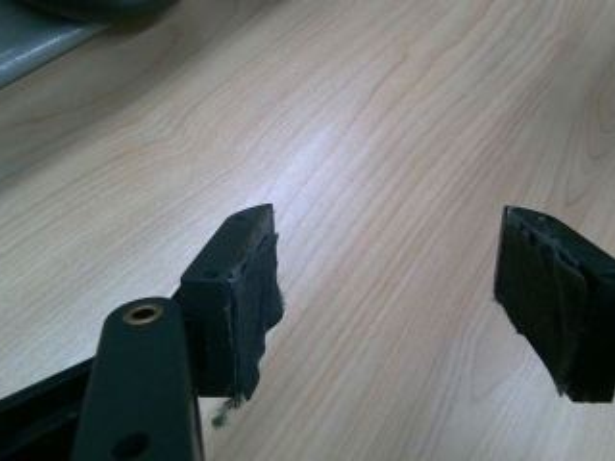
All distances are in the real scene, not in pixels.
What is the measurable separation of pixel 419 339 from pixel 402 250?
0.135ft

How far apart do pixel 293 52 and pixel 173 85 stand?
0.067 metres

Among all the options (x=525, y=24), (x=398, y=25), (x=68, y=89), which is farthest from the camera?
(x=525, y=24)

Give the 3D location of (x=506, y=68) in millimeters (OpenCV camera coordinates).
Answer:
(130, -106, 261)

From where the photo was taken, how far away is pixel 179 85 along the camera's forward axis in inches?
8.18

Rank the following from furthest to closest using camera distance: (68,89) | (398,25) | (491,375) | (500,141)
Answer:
(398,25) → (500,141) → (68,89) → (491,375)

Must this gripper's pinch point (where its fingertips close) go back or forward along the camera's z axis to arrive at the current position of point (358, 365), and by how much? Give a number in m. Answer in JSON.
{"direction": "forward", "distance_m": 0.058}

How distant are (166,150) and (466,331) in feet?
0.514

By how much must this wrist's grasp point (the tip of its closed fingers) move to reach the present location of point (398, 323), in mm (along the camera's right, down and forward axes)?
(19, 38, 68)

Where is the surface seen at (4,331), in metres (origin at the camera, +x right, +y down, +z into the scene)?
(-0.103, 0.035, 0.153)

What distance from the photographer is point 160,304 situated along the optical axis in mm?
76

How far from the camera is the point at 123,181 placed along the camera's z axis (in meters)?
0.183

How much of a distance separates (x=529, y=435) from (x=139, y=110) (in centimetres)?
22.4

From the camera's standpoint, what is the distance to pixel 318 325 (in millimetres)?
172

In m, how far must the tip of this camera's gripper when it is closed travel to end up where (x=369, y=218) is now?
0.088

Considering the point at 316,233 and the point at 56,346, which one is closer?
the point at 56,346

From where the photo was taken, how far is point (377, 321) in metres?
0.177

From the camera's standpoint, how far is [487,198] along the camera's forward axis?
8.44 inches

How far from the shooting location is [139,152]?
18.9 centimetres

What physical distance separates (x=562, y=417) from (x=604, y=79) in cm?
24.0

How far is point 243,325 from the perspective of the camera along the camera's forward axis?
0.261ft

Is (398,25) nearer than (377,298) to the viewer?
No

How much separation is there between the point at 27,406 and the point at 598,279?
0.298 feet

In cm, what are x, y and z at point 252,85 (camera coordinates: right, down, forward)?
(-2.7, -7.4, 21.6)

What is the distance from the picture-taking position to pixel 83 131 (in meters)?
0.189

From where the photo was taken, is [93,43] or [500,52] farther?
[500,52]

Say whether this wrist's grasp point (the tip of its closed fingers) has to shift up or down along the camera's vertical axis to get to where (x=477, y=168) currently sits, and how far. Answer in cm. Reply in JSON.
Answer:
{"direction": "up", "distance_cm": 3.6}
